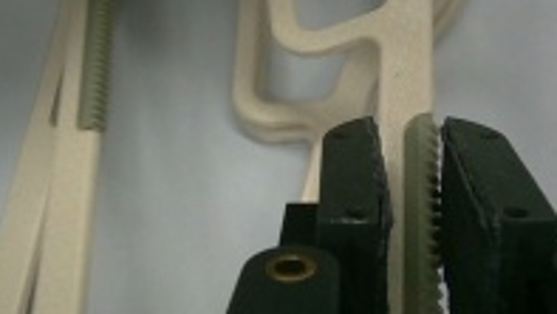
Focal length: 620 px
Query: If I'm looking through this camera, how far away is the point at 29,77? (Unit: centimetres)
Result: Estimated at 19.1 cm.
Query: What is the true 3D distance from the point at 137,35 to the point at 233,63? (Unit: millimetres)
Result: Somewhere around 33 mm.
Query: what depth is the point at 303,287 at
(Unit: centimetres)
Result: It's about 6.5 cm away.
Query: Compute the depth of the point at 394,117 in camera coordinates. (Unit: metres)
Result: 0.097 m.
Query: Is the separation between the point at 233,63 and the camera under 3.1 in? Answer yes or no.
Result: No
